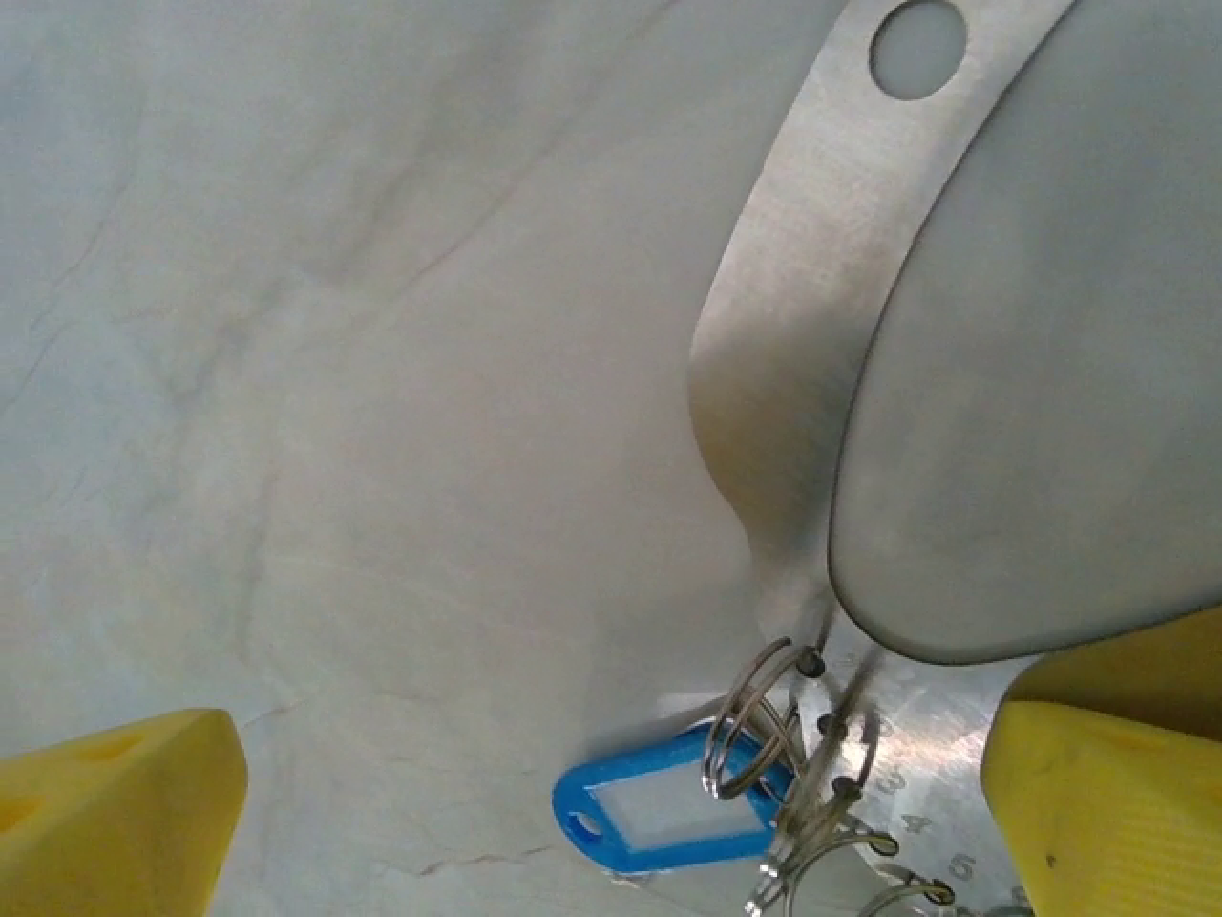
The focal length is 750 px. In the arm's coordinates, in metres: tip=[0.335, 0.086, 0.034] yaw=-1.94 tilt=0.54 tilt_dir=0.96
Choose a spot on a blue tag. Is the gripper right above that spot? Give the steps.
Blue tag: pixel (634, 810)
Where the gripper would land: (699, 641)
Error right in the picture ≈ -0.011 m
Error up in the picture ≈ -0.040 m
Picture right, in the arm's axes = (cos(yaw), sin(yaw)) = (cos(-1.94), sin(-1.94)) = (-0.361, -0.933)
Picture up, in the arm's axes = (-sin(yaw), cos(yaw)) = (0.933, -0.361)
Move = error right × picture right + error up × picture up = -0.011 × (-0.361, -0.933) + (-0.040) × (0.933, -0.361) = (-0.033, 0.025) m
Target = tip + move = (0.335, 0.086) + (-0.033, 0.025) = (0.302, 0.111) m
Distance to move = √((-0.033)² + 0.025²) = 0.041 m
Lined up (within 0.02 m)? 0.041 ≥ 0.02, so no
